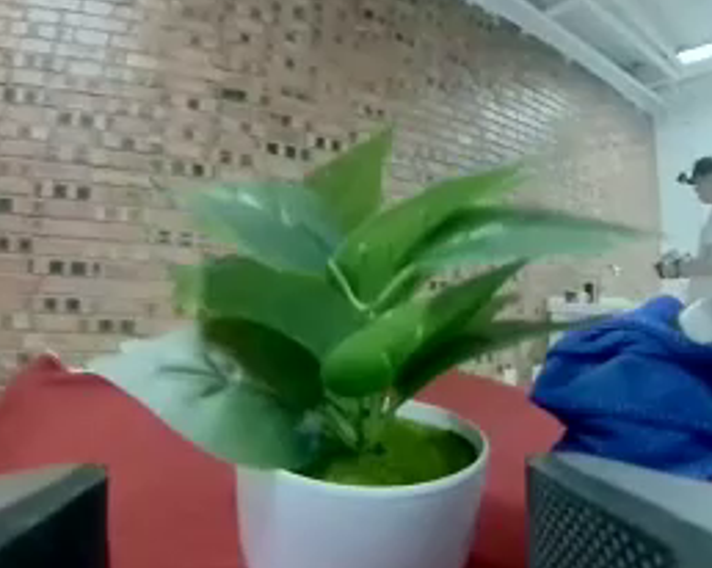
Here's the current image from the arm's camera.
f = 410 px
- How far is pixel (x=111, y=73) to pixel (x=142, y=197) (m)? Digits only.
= 0.49
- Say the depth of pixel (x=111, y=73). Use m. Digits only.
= 1.26
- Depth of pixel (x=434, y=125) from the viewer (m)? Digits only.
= 2.04
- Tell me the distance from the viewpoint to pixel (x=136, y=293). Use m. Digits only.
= 1.36
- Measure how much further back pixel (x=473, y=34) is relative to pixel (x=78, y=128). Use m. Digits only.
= 0.98
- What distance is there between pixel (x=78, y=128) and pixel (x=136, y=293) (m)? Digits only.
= 0.63
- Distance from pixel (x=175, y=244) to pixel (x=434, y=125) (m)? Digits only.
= 1.40
